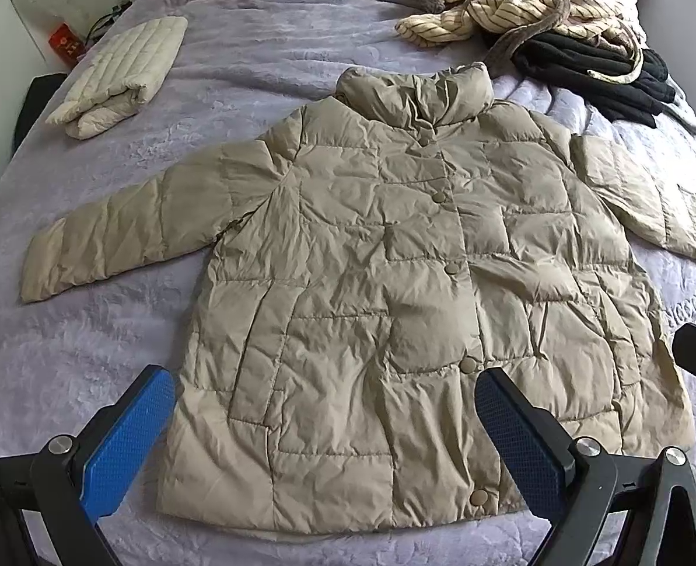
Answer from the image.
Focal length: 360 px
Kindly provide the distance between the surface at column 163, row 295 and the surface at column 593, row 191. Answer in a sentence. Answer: A straight line from the surface at column 163, row 295 to the surface at column 593, row 191 would be 0.562 m long.
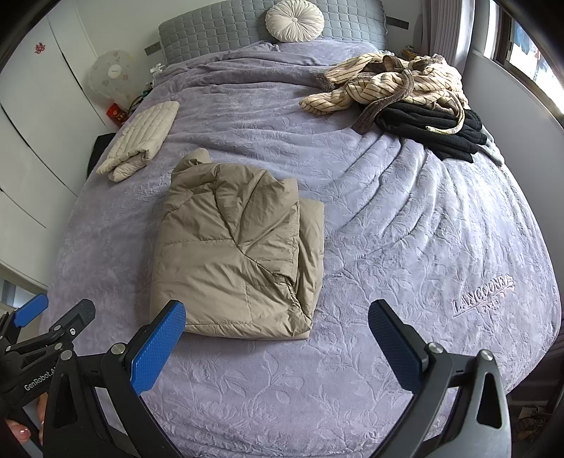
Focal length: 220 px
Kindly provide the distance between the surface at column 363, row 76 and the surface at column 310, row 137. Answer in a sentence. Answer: A straight line from the surface at column 363, row 76 to the surface at column 310, row 137 would be 0.324 m long.
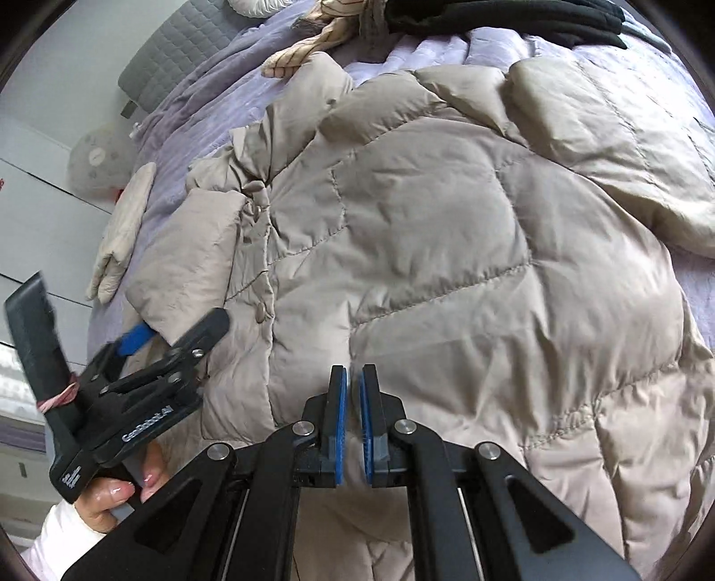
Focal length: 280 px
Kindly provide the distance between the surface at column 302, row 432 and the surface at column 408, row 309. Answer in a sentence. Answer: A straight line from the surface at column 302, row 432 to the surface at column 408, row 309 would be 0.073 m long.
